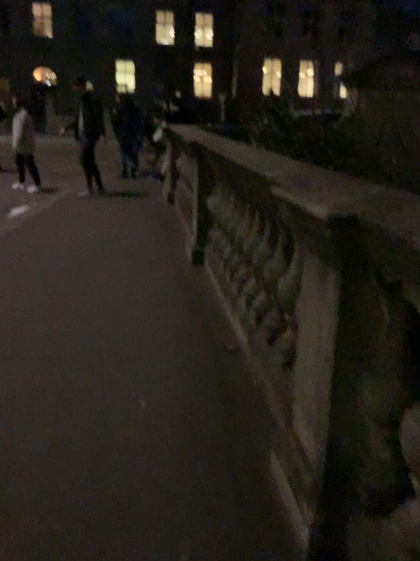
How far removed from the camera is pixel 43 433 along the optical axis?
2252 millimetres

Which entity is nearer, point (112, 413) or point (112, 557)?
point (112, 557)

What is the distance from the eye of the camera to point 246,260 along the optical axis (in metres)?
3.19

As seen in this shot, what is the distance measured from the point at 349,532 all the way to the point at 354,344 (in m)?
0.57

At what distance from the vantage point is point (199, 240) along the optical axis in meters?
4.60

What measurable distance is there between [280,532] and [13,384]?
5.09 feet

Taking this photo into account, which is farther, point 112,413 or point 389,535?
point 112,413

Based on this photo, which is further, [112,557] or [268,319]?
[268,319]

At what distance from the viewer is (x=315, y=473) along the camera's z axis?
5.50 feet

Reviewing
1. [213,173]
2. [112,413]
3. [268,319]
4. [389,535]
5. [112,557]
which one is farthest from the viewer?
[213,173]

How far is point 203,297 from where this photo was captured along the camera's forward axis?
12.7 feet

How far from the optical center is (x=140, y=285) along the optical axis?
13.5 feet

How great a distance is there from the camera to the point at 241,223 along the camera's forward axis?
3.39 metres

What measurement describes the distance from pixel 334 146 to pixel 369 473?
8.09 feet

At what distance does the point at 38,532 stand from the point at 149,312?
1967mm

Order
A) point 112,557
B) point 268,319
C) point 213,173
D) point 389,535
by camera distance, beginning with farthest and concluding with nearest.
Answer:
point 213,173 → point 268,319 → point 112,557 → point 389,535

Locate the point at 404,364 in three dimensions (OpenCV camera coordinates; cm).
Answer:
(54, 23, 146)

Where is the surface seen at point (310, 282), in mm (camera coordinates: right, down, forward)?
(353, 8, 1860)

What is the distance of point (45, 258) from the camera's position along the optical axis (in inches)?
191

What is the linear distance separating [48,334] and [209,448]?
58.5 inches

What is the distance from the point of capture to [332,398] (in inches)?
59.6

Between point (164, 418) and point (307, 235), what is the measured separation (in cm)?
122

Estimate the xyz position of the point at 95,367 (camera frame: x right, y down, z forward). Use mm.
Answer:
(-610, 458, 2836)
